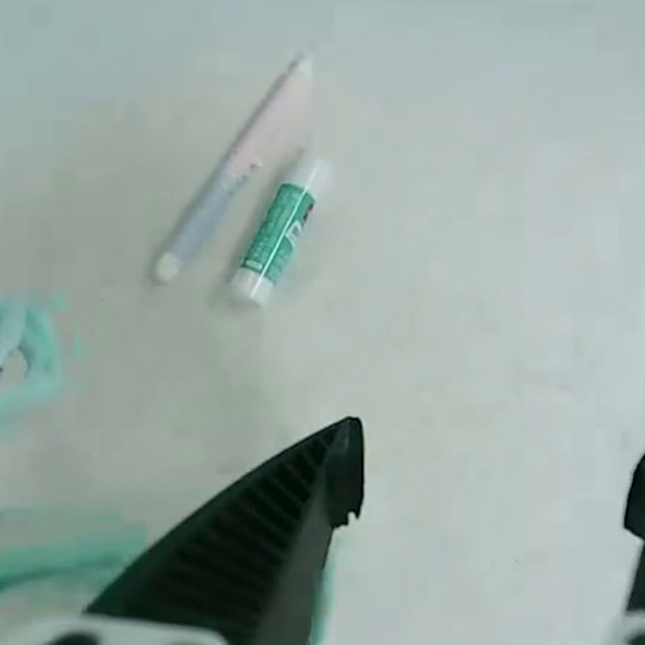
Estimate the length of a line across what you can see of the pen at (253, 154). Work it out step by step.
Real span ≈ 13.4 cm
Opposite edges: (166, 282), (311, 72)
Span in pixels = sqrt((311 - 166)^2 + (282 - 72)^2) = 255 px
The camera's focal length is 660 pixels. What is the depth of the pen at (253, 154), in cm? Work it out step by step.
Distance = focal length * real span / span in pixels = 660 * 13.4 / 255 = 34.7 cm
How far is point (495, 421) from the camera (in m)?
0.333
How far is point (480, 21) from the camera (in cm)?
36.5
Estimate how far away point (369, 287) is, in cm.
33.7
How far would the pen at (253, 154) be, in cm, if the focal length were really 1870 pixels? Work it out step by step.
Distance = focal length * real span / span in pixels = 1870 * 13.4 / 255 = 98.3 cm
